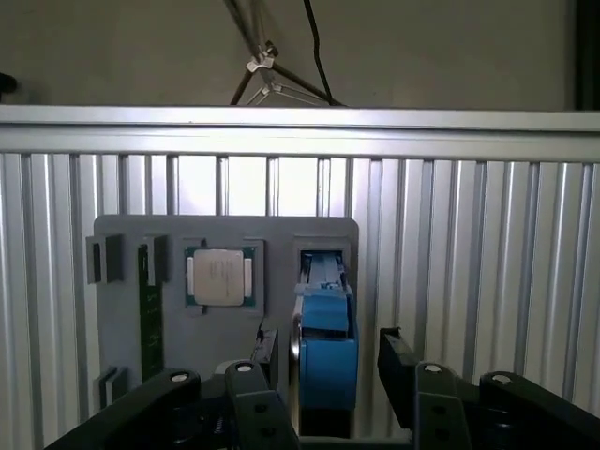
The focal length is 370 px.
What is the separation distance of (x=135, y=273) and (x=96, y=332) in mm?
82

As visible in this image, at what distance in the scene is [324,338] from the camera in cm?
13.6

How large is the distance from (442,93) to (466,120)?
853 mm

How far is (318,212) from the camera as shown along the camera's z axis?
0.29 m

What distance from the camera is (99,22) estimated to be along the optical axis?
1.07 metres

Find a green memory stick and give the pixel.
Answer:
(148, 310)

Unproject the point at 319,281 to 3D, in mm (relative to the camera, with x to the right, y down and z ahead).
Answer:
(10, 25, 184)

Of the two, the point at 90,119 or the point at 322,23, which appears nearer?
the point at 90,119

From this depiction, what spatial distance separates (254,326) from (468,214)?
0.19m

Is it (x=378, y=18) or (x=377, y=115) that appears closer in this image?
(x=377, y=115)

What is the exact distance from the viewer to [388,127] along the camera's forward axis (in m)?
0.28

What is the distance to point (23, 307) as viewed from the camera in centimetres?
30.0

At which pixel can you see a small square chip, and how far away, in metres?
(217, 277), 0.272 metres

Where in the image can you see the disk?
(327, 370)

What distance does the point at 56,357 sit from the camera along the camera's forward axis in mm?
302

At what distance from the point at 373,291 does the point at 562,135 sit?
0.19m

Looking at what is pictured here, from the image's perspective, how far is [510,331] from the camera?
0.29 metres

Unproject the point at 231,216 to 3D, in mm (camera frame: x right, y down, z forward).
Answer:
(-52, -11, 284)

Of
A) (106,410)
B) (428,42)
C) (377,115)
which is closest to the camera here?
(106,410)

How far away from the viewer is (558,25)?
3.334 feet
